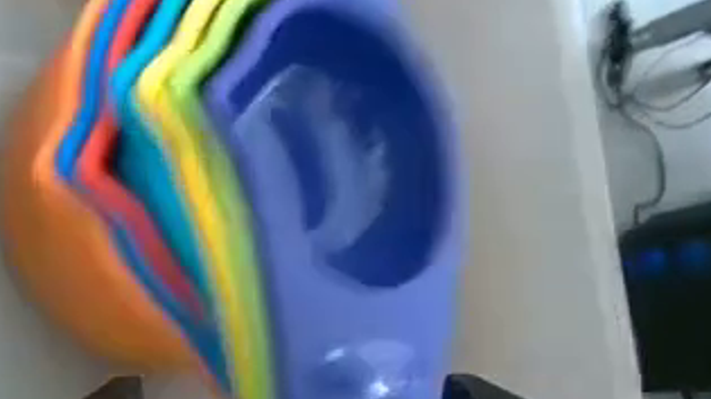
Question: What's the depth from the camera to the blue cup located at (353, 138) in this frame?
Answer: 0.118 m

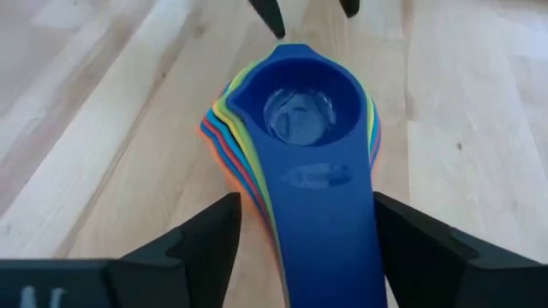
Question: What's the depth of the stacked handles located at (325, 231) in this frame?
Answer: 0.087 m

